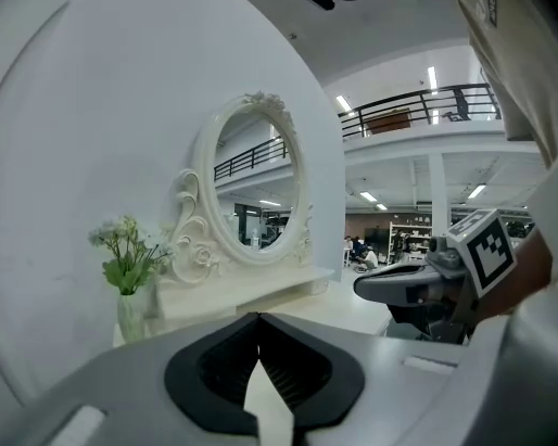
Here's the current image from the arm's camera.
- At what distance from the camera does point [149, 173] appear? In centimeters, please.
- Its depth is about 36.4 cm.
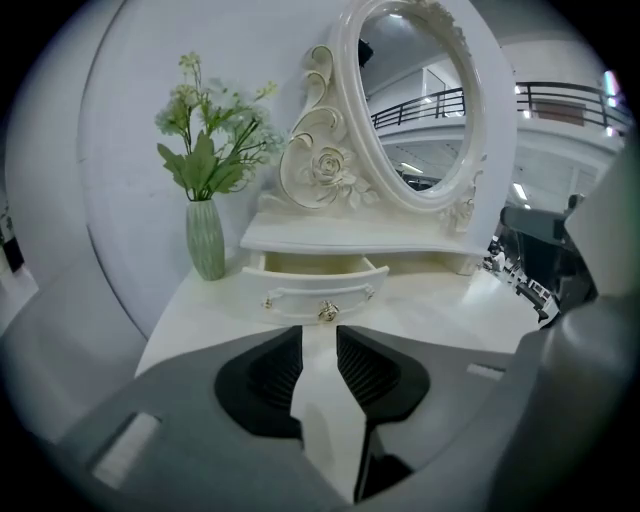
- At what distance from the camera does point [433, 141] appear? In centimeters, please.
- Its depth is about 258.1 cm.
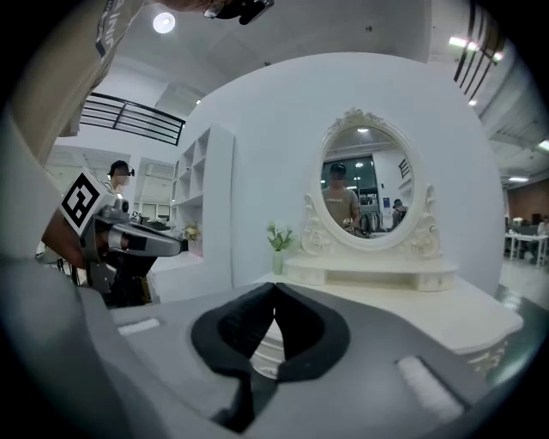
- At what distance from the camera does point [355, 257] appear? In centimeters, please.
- Its depth is about 53.9 cm.
